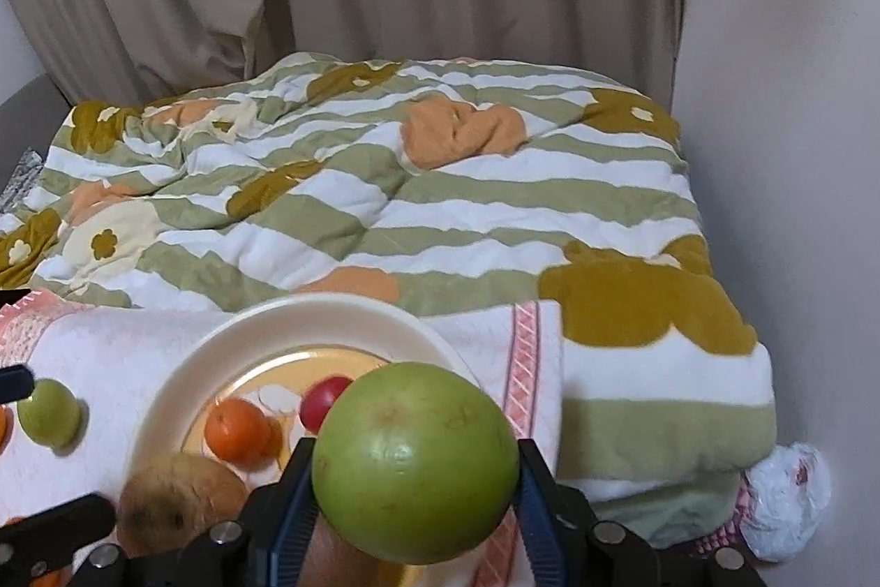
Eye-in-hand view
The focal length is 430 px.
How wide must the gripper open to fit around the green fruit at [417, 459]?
I'd estimate 4.9 centimetres.

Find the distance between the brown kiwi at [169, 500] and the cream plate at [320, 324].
Around 13.3 centimetres, point to point.

